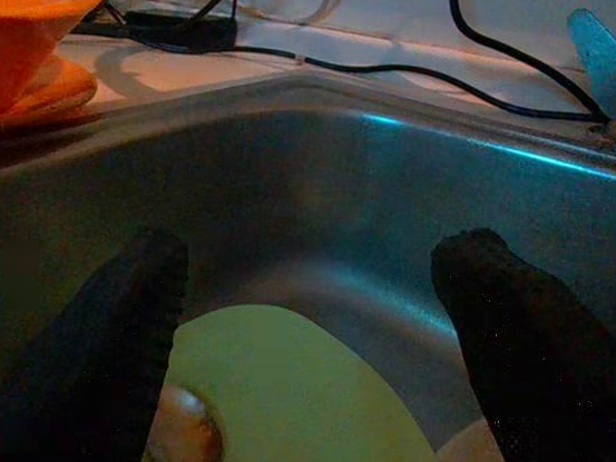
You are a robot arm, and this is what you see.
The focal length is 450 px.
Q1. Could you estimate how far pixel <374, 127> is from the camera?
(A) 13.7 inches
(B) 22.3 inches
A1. A

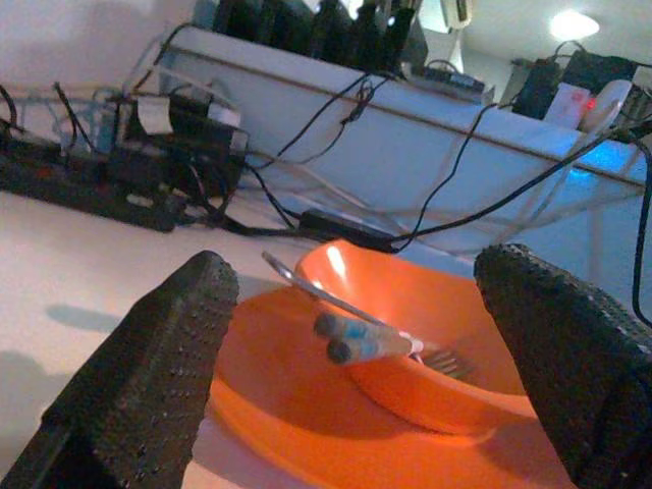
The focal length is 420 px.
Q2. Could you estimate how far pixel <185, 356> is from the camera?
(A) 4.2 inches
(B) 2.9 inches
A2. B

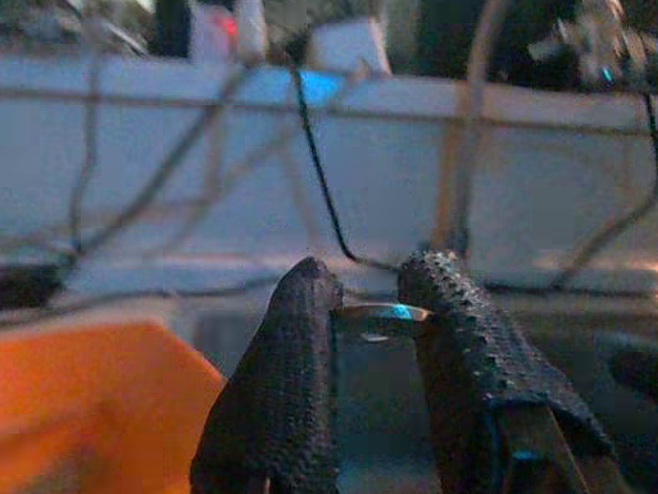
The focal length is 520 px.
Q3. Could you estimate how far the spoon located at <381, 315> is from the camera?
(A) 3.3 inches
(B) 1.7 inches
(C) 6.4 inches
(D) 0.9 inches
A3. A

